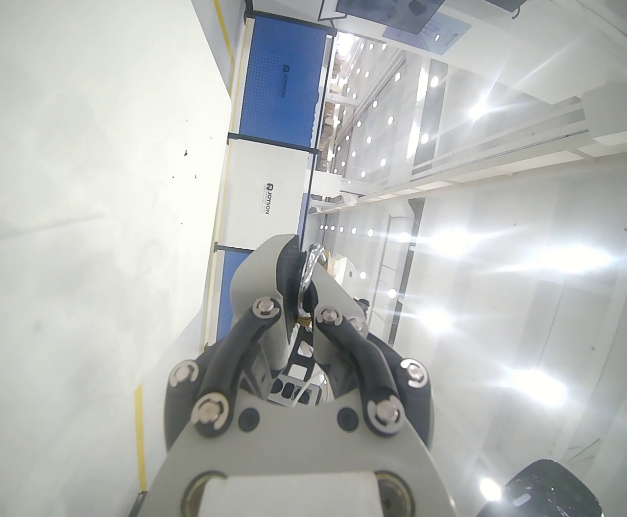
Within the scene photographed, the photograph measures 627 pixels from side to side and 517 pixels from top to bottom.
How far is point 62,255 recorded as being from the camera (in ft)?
0.62

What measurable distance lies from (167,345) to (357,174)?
7.01 m

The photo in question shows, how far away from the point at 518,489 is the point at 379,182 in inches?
232.99

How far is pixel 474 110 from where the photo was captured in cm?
337.2

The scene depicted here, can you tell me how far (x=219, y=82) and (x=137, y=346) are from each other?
1.774 feet

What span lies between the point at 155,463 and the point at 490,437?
3.77 m

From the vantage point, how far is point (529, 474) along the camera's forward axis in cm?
40.7

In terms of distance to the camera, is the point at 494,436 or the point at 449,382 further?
the point at 449,382

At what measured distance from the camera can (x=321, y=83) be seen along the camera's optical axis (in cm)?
295.9

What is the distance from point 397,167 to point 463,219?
221.7 cm

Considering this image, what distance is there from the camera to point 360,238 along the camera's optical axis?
6266 millimetres

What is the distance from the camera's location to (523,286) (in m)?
2.56

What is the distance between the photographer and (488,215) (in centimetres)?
304.7

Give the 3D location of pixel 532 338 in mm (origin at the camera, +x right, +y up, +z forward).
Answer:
(2526, -892, 2424)

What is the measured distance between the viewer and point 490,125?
3112 millimetres

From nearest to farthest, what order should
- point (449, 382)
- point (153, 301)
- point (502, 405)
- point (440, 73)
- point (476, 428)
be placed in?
point (153, 301) < point (502, 405) < point (476, 428) < point (449, 382) < point (440, 73)

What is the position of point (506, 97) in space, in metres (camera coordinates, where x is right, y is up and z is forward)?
(2.723, 2.164, 2.909)

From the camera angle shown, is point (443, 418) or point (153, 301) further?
point (443, 418)

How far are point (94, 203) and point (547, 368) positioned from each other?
11.933 ft

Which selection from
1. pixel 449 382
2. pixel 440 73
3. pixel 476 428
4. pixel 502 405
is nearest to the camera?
pixel 502 405

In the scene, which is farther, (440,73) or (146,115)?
(440,73)

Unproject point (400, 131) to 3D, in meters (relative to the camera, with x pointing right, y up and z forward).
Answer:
(2.096, 2.748, 4.985)

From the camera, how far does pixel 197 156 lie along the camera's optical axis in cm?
46.3
